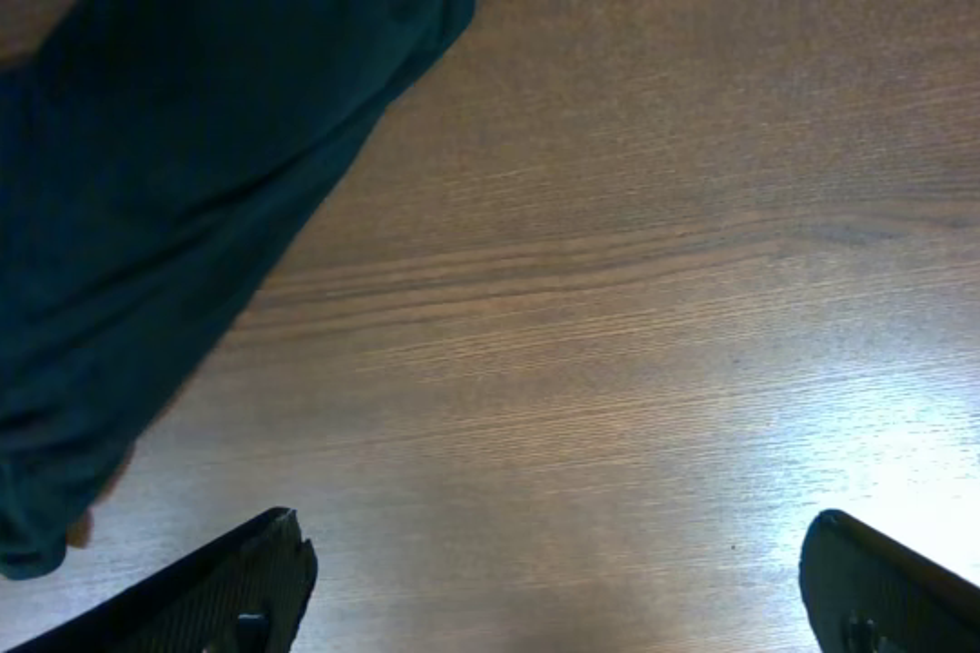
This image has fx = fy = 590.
I need to move sideways to line up with the garment near (173, 133), and the move is twenty-one centimetres left.
In the tool frame, the up-or-down offset from the tool line to the garment near (173, 133) is three centimetres up.
